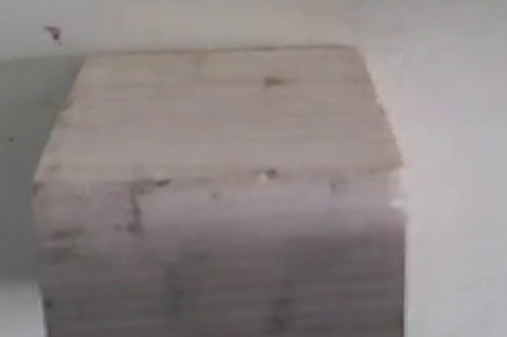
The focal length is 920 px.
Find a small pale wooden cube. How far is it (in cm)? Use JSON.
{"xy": [219, 218], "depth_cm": 11.9}
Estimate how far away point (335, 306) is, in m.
0.124
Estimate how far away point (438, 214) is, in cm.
17.6
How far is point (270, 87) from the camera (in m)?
0.147
